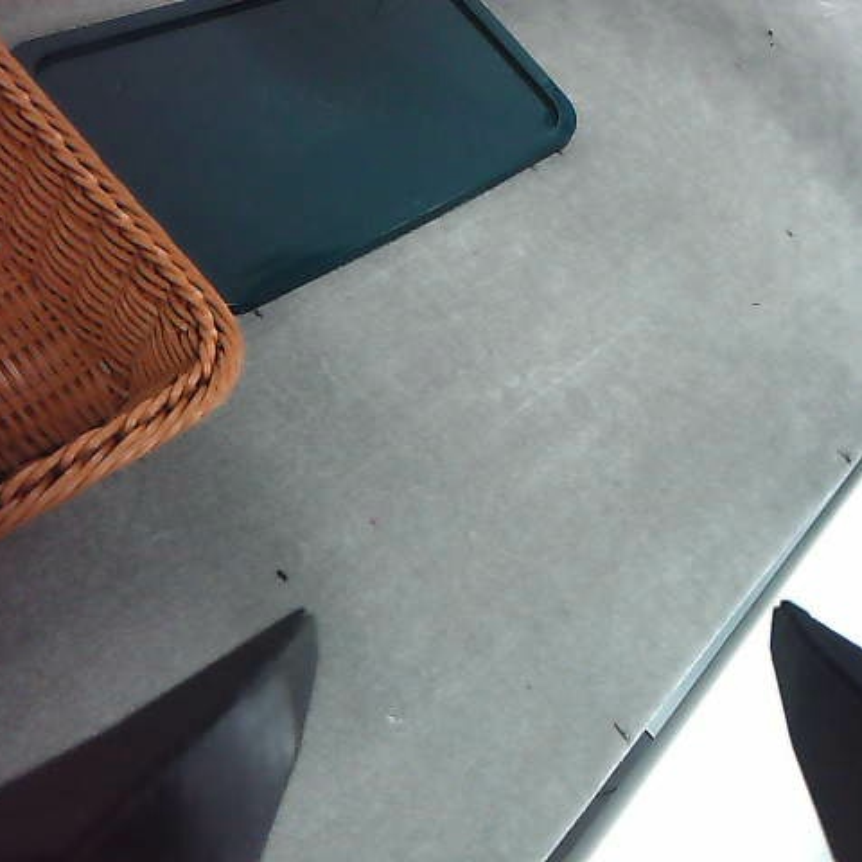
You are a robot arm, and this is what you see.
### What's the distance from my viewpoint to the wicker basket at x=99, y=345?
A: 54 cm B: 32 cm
B

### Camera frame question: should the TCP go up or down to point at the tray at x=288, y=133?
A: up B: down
A

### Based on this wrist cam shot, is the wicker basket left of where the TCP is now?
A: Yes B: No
A

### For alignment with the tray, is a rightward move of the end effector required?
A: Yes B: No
B

